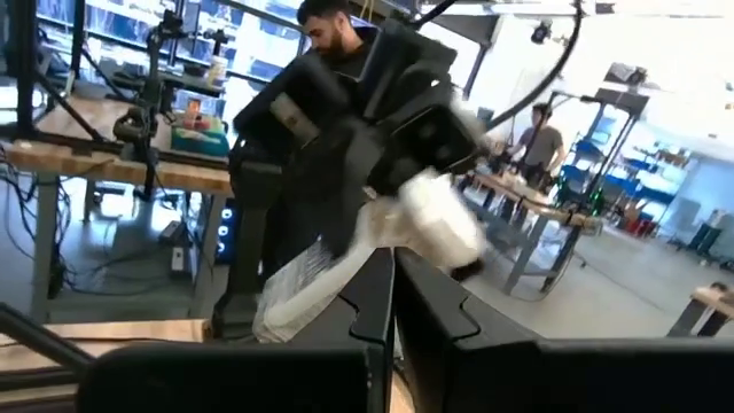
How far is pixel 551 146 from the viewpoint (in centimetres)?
380.2

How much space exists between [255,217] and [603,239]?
5.31m

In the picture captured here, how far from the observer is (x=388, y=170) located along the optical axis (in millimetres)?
238

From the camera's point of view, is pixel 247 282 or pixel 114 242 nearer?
pixel 247 282

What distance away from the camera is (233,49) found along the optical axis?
3.79 metres

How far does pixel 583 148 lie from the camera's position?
4062 mm

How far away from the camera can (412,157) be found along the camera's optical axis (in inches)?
9.81

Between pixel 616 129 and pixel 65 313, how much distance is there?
15.694 ft

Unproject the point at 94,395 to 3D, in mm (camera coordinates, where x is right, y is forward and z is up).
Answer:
(-26, 36, -19)

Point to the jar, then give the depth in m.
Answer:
[430, 224], 0.178 m

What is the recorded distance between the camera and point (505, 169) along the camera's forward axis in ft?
12.99

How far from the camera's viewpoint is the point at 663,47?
4.05m

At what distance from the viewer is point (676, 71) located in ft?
13.46

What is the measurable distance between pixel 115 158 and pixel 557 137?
3.80m

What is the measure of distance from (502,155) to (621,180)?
1.83 meters

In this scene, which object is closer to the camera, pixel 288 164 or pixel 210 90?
pixel 288 164

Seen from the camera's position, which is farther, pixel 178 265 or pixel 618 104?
pixel 618 104

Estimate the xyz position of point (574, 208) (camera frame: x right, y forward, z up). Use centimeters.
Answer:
(202.9, 358.5, -3.8)
